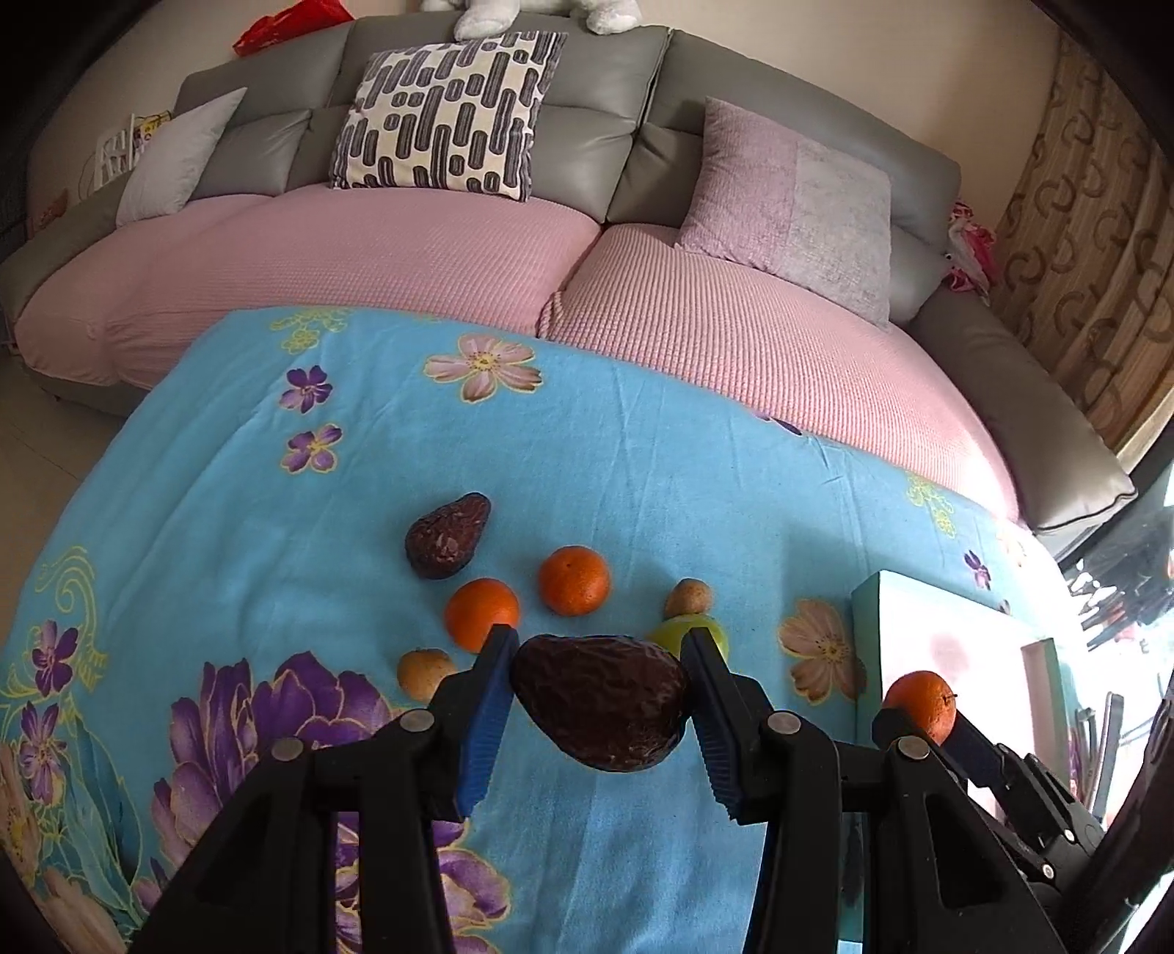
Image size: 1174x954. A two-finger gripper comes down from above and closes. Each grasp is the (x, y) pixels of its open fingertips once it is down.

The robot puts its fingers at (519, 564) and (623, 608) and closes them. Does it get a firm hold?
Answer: Yes

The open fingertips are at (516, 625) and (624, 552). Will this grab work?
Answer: No

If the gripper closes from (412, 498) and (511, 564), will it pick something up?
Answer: Yes

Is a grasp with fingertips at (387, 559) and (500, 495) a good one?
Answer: Yes

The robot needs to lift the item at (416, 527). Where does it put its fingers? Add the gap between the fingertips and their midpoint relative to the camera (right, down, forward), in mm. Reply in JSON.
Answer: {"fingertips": [[427, 506], [489, 572]], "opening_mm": 53, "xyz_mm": [-73, 11, 228]}

